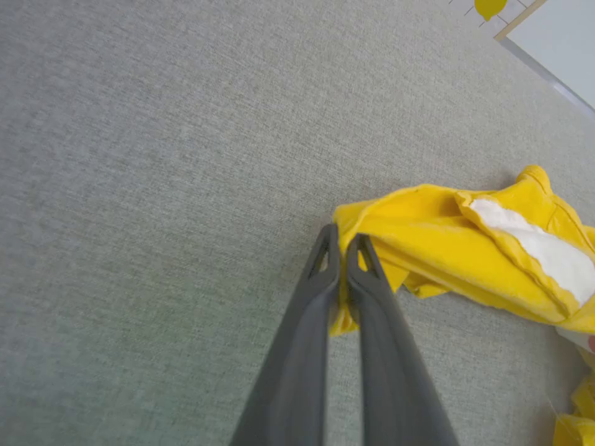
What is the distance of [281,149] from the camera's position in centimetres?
14.4

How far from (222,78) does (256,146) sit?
0.118 feet

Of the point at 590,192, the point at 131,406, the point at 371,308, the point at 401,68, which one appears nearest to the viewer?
the point at 371,308

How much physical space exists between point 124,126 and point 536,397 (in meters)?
0.26

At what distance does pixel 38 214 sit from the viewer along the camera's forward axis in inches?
4.38

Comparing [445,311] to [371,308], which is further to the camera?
[445,311]

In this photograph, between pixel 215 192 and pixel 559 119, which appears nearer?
pixel 215 192

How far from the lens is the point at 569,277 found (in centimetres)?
11.7

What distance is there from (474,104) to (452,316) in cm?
15.5

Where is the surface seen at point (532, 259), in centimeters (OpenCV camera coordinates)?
(9.8, 1.6, 11.4)

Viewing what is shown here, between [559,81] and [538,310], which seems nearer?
[538,310]

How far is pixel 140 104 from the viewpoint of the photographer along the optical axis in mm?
129

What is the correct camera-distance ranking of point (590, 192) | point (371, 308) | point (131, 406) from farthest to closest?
point (590, 192)
point (131, 406)
point (371, 308)

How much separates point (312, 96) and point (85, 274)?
0.12 m

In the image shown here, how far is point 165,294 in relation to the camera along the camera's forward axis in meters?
0.12

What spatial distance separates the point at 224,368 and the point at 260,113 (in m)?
0.11

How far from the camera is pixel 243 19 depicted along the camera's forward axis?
0.15 meters

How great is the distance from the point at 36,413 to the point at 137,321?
0.128ft

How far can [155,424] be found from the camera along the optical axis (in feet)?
0.36

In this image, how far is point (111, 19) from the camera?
0.13 metres

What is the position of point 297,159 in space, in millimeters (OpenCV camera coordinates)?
(0, -31, 145)

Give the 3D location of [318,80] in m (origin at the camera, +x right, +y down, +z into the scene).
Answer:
(0.012, -0.078, 0.160)

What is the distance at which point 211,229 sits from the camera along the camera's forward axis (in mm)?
126
